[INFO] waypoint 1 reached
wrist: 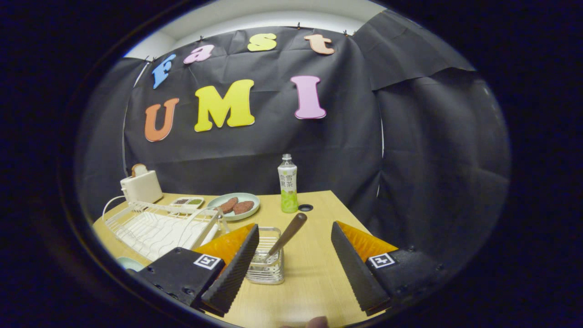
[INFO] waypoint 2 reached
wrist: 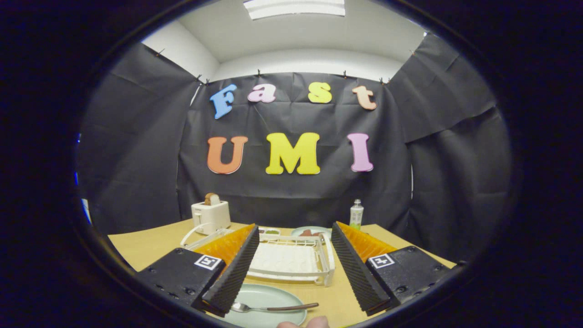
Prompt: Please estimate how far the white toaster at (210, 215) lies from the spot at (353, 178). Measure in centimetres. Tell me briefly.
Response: My estimate is 85.7 centimeters.

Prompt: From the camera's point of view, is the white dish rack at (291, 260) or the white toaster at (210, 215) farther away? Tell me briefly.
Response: Probably the white toaster.

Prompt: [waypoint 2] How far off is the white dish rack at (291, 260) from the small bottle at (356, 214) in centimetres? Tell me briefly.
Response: About 35.6 centimeters, straight-line.

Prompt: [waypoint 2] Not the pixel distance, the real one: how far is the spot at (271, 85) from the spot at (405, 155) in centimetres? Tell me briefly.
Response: The distance is about 126.2 centimeters.

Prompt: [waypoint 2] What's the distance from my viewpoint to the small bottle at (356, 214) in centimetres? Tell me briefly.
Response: Maybe 57.9 centimeters.

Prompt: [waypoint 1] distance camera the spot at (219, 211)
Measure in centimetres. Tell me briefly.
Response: The camera is 31.6 centimeters from the spot at (219, 211).

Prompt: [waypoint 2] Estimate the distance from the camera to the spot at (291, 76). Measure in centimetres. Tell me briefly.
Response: About 105.2 centimeters.

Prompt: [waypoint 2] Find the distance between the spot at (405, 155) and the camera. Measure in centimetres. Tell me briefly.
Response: Roughly 89.8 centimeters.

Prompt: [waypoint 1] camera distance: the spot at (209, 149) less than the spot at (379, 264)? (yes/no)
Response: No.

